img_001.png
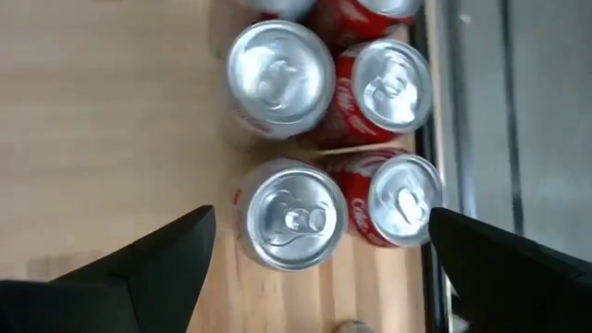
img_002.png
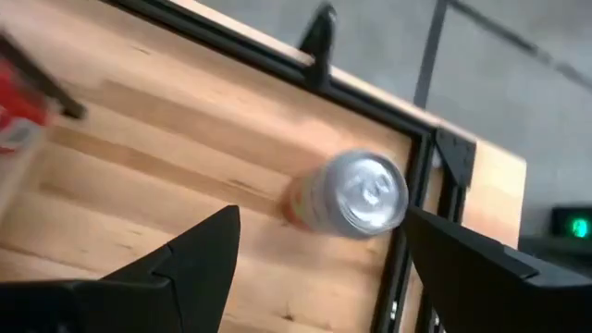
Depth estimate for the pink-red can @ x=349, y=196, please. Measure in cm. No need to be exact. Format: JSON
{"result_cm": 20}

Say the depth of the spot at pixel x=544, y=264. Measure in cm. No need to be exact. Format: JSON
{"result_cm": 7}

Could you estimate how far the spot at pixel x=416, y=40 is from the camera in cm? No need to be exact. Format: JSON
{"result_cm": 157}

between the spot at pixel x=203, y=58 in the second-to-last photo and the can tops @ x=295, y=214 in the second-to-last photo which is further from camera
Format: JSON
{"result": "spot at pixel x=203, y=58 in the second-to-last photo"}

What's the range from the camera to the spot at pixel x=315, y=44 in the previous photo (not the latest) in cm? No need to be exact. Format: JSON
{"result_cm": 16}

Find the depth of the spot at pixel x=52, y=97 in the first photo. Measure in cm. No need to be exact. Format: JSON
{"result_cm": 22}

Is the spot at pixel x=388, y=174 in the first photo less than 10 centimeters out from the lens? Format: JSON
{"result": false}

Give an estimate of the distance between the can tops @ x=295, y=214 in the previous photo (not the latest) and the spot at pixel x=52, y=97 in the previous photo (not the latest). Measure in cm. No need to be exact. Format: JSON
{"result_cm": 21}

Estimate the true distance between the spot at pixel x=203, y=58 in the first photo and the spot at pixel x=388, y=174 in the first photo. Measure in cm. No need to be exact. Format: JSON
{"result_cm": 19}

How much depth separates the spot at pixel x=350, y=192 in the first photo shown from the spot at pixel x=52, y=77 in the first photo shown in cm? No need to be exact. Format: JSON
{"result_cm": 4}

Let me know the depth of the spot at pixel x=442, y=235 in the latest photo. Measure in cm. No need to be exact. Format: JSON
{"result_cm": 8}

